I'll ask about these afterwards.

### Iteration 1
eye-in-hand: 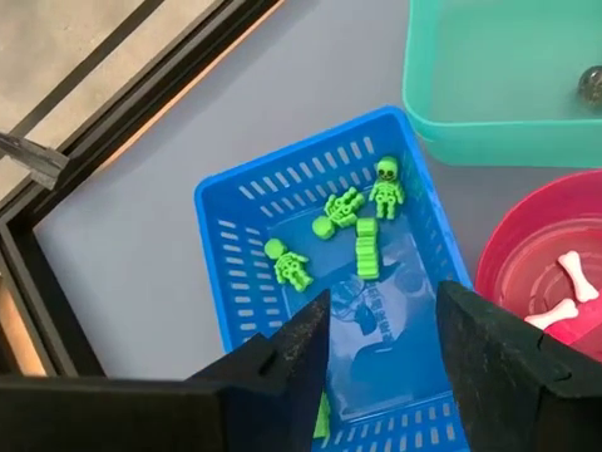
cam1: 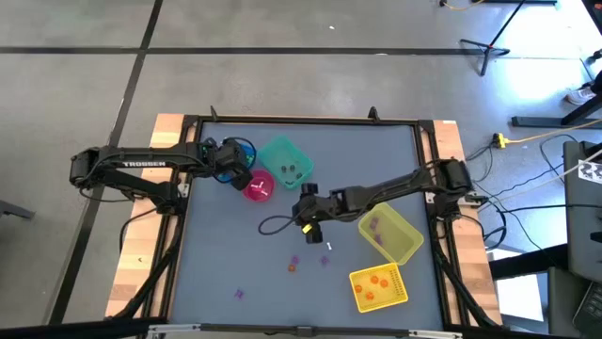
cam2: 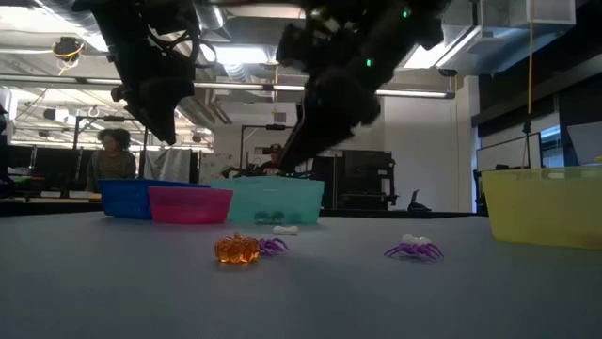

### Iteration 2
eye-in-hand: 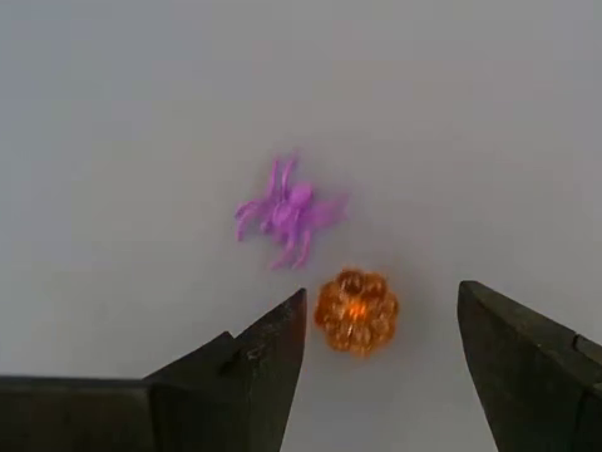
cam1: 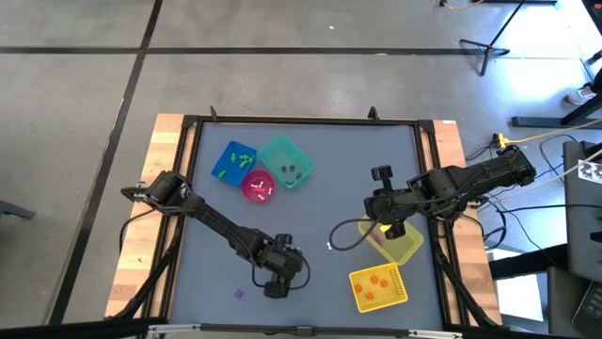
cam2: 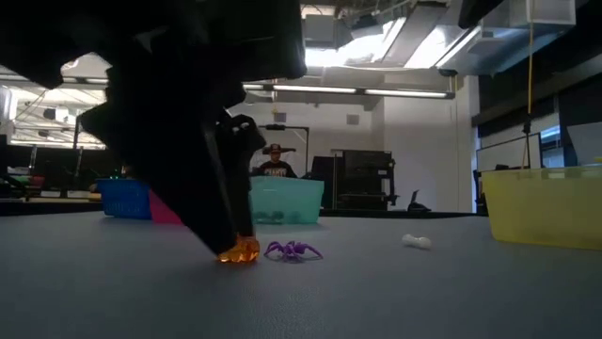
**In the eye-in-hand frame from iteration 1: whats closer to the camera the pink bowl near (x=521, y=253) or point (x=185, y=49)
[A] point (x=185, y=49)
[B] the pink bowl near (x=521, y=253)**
B

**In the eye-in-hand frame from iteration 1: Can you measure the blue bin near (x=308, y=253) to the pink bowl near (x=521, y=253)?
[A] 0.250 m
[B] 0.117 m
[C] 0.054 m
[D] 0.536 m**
B

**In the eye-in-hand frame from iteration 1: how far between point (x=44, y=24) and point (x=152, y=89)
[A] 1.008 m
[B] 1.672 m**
B

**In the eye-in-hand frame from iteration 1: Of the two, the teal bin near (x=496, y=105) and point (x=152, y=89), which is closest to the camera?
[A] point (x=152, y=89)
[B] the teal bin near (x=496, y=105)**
B

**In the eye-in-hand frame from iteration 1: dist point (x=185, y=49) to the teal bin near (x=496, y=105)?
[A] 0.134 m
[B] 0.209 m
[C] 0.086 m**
B

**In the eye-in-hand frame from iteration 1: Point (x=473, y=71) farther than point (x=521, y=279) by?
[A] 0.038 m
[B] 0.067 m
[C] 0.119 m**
A

